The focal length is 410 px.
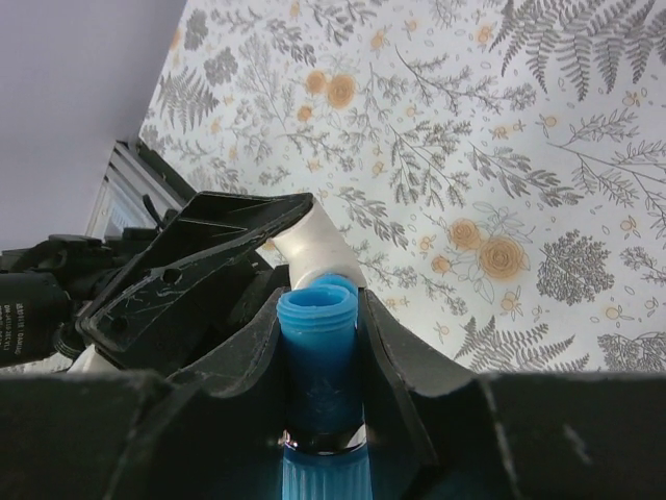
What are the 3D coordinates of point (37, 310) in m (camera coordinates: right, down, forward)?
(-0.174, 0.035, 0.239)

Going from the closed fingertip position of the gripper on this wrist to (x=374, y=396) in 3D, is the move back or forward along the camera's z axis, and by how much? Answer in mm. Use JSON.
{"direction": "back", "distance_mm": 56}

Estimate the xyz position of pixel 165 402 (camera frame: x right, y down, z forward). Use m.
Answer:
(-0.016, 0.015, 0.039)

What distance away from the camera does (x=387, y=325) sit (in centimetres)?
10.6

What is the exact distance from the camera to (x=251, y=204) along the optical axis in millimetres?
234

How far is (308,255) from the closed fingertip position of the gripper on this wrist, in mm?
56

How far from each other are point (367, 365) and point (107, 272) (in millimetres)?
235

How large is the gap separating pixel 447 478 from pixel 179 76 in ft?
2.35

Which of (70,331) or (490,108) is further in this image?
(490,108)

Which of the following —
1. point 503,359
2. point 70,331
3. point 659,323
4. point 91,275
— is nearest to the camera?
point 70,331

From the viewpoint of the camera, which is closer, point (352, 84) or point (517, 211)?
point (517, 211)

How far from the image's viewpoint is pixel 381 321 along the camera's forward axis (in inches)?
4.33

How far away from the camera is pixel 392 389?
67 millimetres

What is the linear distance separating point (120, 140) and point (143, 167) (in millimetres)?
97

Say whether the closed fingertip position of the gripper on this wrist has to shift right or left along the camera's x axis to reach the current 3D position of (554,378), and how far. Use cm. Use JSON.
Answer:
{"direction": "right", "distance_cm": 2.1}

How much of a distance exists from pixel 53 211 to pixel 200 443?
0.86 m

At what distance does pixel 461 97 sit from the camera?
0.40m

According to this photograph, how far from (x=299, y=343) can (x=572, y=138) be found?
1.127ft

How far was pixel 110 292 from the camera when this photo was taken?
0.20 m

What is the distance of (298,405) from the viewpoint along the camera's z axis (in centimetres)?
11.4

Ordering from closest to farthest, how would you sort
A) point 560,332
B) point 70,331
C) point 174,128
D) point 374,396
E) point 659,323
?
point 374,396
point 70,331
point 659,323
point 560,332
point 174,128

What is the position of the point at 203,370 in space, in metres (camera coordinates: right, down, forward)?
(-0.025, 0.023, 0.079)

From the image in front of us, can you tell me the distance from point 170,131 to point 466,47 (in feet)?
1.56

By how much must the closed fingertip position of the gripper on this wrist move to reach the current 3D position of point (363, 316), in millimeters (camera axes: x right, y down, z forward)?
(11, 1, -32)

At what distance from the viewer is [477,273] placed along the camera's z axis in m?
0.39

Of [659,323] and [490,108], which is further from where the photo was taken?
[490,108]

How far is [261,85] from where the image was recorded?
546 millimetres
